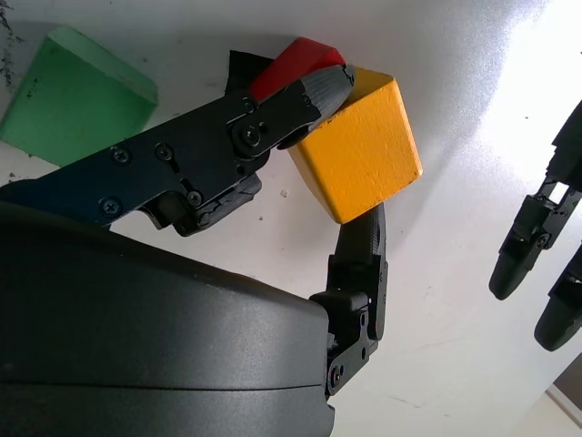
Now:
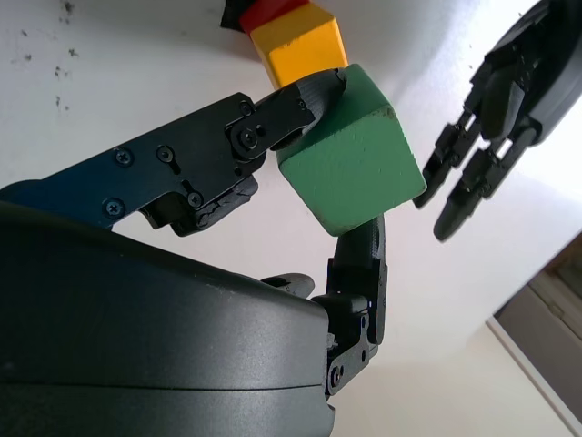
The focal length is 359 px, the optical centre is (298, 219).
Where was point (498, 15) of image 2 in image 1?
[558, 55]
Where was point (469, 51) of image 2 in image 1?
[525, 100]
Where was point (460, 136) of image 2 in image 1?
[546, 209]
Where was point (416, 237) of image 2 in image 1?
[467, 312]
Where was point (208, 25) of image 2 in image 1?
[209, 101]
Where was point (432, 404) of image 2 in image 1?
out of view
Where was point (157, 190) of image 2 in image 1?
on the gripper
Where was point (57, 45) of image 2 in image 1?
[10, 145]
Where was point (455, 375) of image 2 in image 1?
out of view
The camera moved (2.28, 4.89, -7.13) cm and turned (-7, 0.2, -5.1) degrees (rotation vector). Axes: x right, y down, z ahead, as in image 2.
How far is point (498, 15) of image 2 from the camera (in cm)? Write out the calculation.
In image 1: (558, 55)
Lens distortion: small
With the camera's turn undone = (558, 55) rotated by (7, -0.2, 5.1) degrees = (589, 25)
Disparity in x = 589 - 498 = 91 px
Pixels from centre = 589 - 298 = 291 px
Depth = (focal length · move right - pixels from centre · move ahead) / disparity = (359 · 2.28 - 291 · (-7.13)) / 91 = (818.52 - (-2074.83)) / 91 = 2893.35 / 91 = 31.8 cm
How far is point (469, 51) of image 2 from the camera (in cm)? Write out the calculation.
In image 1: (525, 100)
Lens distortion: small
With the camera's turn undone = (525, 100) rotated by (7, -0.2, 5.1) degrees = (546, 71)
Disparity in x = 546 - 469 = 77 px
Pixels from centre = 546 - 298 = 248 px
Depth = (focal length · move right - pixels from centre · move ahead) / disparity = (359 · 2.28 - 248 · (-7.13)) / 77 = (818.52 - (-1768.24)) / 77 = 2586.76 / 77 = 33.6 cm
